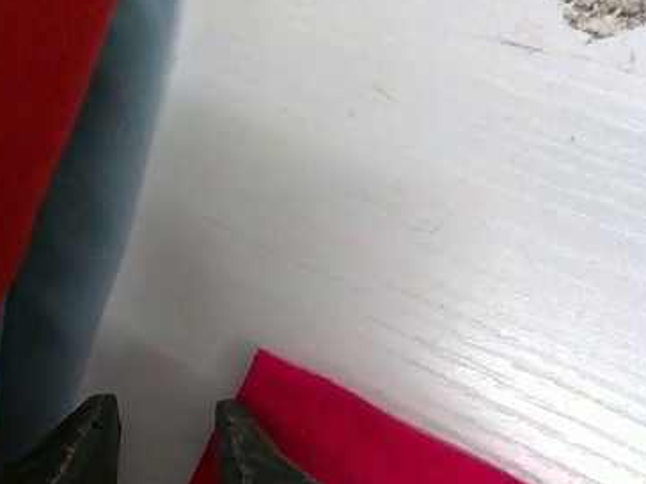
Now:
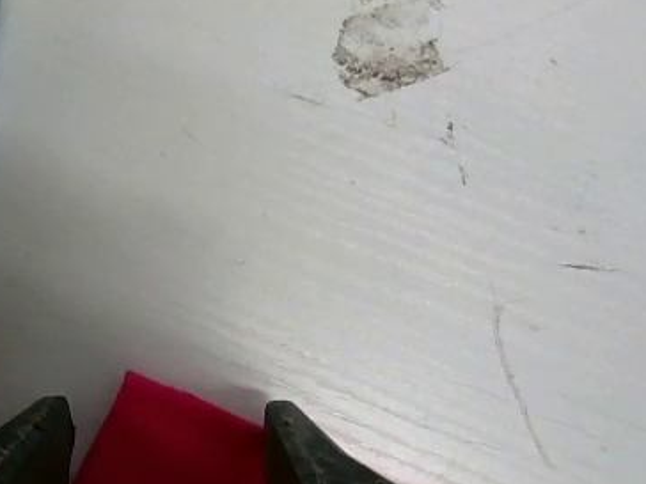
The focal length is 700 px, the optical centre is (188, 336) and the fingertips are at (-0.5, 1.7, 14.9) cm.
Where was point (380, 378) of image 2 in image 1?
[594, 365]
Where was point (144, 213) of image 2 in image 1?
[327, 177]
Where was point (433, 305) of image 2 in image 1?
out of view
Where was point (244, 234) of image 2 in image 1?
[437, 199]
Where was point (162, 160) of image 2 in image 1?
[349, 119]
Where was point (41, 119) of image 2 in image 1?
[222, 79]
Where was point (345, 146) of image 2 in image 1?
[566, 97]
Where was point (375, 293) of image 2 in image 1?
[593, 267]
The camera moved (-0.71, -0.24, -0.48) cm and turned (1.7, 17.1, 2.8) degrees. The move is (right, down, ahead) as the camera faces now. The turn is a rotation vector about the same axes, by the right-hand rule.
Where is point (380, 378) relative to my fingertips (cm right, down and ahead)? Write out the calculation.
Same point in image 1: (594, 365)
Lens distortion: small, but the parallax is too slight for a reliable depth
Depth ≈ 16.0 cm
Right of the camera = (x - centre x) * depth / focal length = (380 - 188) * 16.0 / 700 = 4.4 cm
Down from the camera = (y - centre y) * depth / focal length = (378 - 336) * 16.0 / 700 = 1.0 cm
From the fingertips = (right, down, depth) - fingertips = (4.4, 1.0, 16.0) - (-0.5, 1.7, 14.9) = (4.9, -0.7, 1.1) cm
Between the fingers? maybe
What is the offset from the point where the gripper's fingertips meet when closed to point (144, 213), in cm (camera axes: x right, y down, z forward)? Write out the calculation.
Same point in image 1: (327, 177)
Lens distortion: small
Without the rotation = (327, 177) rotated by (-1.7, -17.1, -2.8) degrees = (109, 199)
Disparity in x = 109 - 144 = -35 px
Pixels from centre = 109 - 188 = -79 px
Depth = (focal length * move right - pixels from centre * move ahead) / disparity = (700 * (-0.71) - (-79) * (-0.48)) / (-35) = (-497 - 37.92) / (-35) = -534.92 / (-35) = 15.3 cm
Right of the camera = (x - centre x) * depth / focal length = (144 - 188) * 15.3 / 700 = -1.0 cm
Down from the camera = (y - centre y) * depth / focal length = (213 - 336) * 15.3 / 700 = -2.7 cm
From the fingertips = (right, down, depth) - fingertips = (-1.0, -2.7, 15.3) - (-0.5, 1.7, 14.9) = (-0.5, -4.4, 0.4) cm
Between the fingers? no
